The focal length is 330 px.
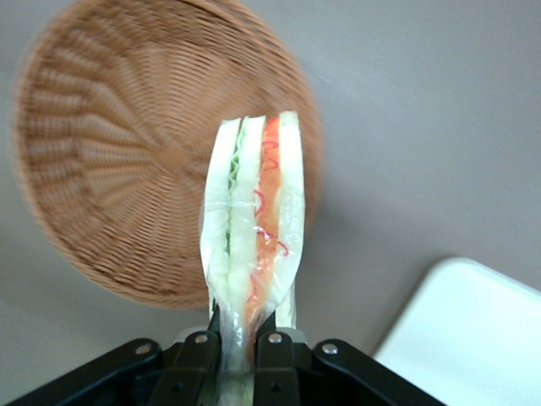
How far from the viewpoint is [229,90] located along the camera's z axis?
316mm

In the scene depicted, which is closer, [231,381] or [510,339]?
[231,381]

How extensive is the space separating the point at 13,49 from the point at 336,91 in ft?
1.102

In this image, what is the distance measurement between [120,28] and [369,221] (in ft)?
0.982

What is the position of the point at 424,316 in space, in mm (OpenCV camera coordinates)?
(163, 117, 350)

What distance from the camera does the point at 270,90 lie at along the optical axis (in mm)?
297

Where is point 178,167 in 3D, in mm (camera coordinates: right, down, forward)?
(-98, -42, 342)

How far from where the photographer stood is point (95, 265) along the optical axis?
0.334 m

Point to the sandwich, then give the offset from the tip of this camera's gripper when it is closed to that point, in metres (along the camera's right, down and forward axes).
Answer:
[254,244], offset (0.004, -0.036, -0.021)

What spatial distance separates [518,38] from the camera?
28.6cm

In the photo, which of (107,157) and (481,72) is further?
(107,157)

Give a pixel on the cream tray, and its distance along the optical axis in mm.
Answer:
(473,337), 349 mm

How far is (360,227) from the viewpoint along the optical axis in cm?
34.0

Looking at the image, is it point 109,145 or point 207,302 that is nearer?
point 207,302

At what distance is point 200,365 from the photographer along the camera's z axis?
0.326 feet

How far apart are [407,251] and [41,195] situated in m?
0.375

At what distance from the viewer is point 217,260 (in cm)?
14.2

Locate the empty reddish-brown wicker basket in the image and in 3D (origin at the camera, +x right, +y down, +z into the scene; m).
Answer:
(127, 169), at (-0.155, -0.040, 0.349)

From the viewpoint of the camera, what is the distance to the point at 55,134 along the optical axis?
328 mm

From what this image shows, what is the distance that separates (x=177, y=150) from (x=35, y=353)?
340 millimetres
